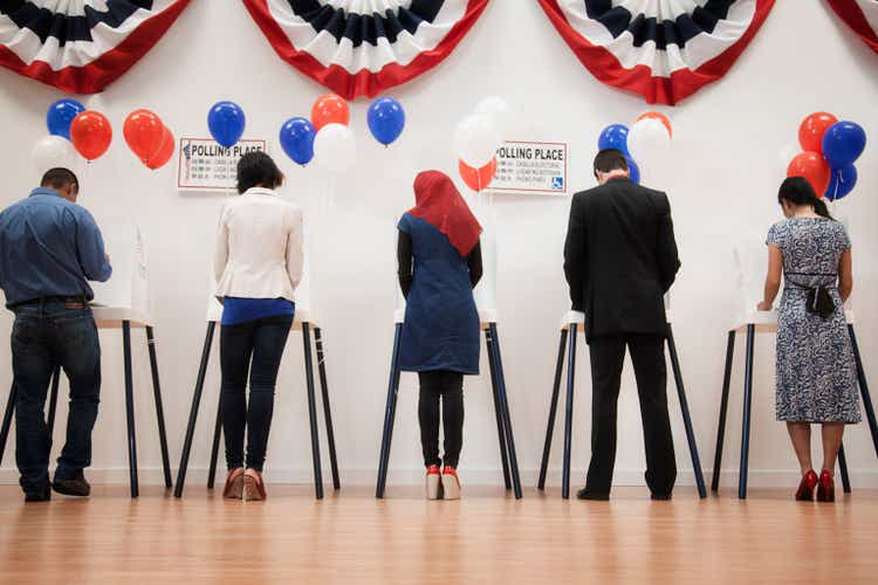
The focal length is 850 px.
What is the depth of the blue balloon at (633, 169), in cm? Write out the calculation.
Edges: (632, 158), (635, 183)
Physical size ≈ 11.5 cm
Apparent size = √((635 − 632)² + (183 − 158)²) = 25 px
Depth = focal length × physical size / apparent size = 850 × 11.5 / 25 = 391.0 cm
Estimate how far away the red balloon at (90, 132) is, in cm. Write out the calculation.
Edges: (90, 110), (90, 160)
Physical size ≈ 22.7 cm
Apparent size = 160 − 110 = 50 px
Depth = focal length × physical size / apparent size = 850 × 22.7 / 50 = 385.9 cm
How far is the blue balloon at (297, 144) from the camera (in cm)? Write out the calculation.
Edges: (299, 116), (299, 165)
Physical size ≈ 22.2 cm
Apparent size = 165 − 116 = 49 px
Depth = focal length × physical size / apparent size = 850 × 22.2 / 49 = 385.1 cm
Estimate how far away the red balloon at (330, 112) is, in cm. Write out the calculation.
Edges: (310, 113), (350, 112)
Physical size ≈ 18.5 cm
Apparent size = √((350 − 310)² + (113 − 112)²) = 40 px
Depth = focal length × physical size / apparent size = 850 × 18.5 / 40 = 393.1 cm
